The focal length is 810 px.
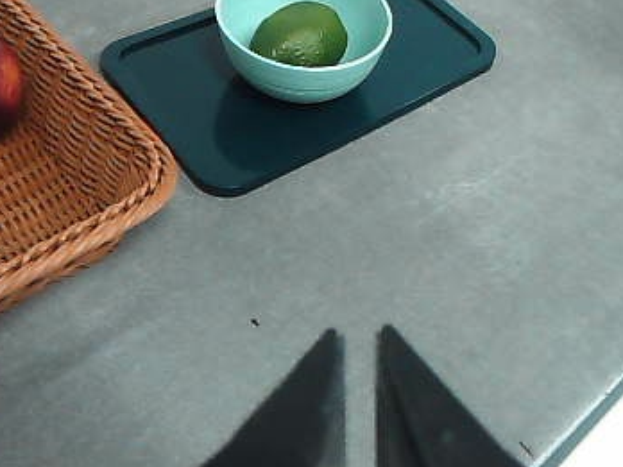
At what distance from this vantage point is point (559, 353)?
465 mm

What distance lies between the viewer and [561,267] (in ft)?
1.65

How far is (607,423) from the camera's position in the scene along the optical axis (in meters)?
0.45

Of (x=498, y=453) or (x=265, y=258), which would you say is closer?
(x=498, y=453)

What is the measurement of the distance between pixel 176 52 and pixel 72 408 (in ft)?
0.89

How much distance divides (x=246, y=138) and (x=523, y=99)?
21.2cm

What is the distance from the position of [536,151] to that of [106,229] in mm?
303

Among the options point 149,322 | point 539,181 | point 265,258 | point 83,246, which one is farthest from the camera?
point 539,181

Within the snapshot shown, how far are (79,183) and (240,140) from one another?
0.11 m

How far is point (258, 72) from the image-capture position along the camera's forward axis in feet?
1.73

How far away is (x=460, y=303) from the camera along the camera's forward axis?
480mm

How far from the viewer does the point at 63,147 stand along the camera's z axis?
0.50 metres

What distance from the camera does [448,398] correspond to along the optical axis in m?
0.10

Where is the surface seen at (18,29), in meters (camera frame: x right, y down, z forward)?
(-0.181, -0.127, 0.508)

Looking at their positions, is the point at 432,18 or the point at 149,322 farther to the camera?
the point at 432,18

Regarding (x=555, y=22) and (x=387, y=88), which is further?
(x=555, y=22)

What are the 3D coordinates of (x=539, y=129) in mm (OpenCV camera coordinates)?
(165, -75, 574)

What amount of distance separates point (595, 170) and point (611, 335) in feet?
0.43

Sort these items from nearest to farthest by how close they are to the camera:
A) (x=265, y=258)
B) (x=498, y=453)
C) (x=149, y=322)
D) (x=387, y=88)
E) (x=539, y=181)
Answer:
(x=498, y=453) < (x=149, y=322) < (x=265, y=258) < (x=539, y=181) < (x=387, y=88)

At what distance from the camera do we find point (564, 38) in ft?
2.10

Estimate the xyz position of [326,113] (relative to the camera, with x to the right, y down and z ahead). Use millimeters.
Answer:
(10, -84, 561)

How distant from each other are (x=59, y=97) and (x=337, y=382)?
0.42 meters

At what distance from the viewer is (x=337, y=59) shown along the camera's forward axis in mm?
558
